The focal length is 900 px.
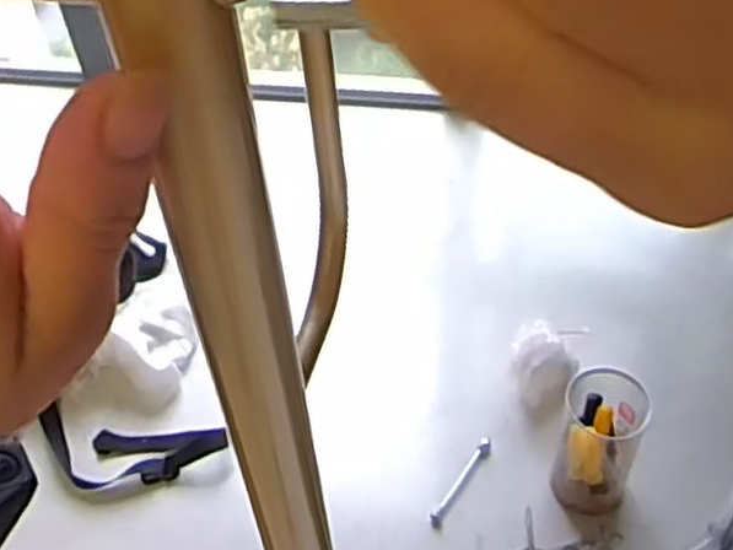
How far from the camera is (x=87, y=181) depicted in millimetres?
143

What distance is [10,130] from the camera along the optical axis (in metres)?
0.70

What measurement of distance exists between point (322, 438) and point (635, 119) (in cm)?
107.3

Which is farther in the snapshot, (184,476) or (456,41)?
(184,476)

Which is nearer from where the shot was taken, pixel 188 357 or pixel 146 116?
pixel 146 116

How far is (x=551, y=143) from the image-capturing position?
0.418 feet

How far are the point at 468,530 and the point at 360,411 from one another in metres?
0.21

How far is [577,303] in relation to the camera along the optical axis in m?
1.31

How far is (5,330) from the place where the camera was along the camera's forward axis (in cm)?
15.4

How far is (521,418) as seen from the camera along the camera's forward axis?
115.4 cm

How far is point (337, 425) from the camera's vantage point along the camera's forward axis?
3.826ft

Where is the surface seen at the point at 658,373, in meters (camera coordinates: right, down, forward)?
(0.410, 0.139, 1.270)

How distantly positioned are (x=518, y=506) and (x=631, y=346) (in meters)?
0.33

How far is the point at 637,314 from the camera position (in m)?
1.27

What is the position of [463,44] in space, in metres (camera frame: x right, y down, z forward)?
(0.013, -0.031, 0.121)

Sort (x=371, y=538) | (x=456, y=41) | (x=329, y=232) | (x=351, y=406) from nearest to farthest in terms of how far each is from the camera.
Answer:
(x=456, y=41)
(x=329, y=232)
(x=371, y=538)
(x=351, y=406)

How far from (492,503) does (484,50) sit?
1019 mm

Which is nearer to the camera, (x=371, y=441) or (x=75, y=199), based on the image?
(x=75, y=199)

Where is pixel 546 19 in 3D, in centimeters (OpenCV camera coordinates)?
(2.3, -3.3, 11.7)

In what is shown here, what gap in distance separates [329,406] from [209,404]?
160 millimetres

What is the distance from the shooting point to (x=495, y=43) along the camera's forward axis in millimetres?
120

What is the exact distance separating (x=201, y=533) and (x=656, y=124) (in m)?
1.04

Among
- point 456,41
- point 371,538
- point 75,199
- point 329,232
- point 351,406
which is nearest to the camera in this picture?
point 456,41
